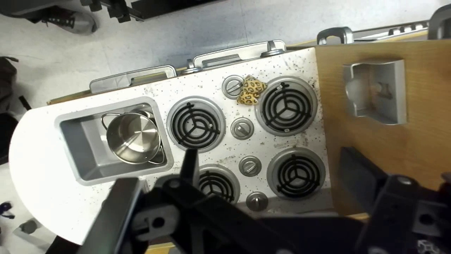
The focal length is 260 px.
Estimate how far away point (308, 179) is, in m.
0.577
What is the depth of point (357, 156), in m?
0.143
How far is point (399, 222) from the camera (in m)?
0.085
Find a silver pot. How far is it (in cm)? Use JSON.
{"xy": [134, 139], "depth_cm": 63.8}
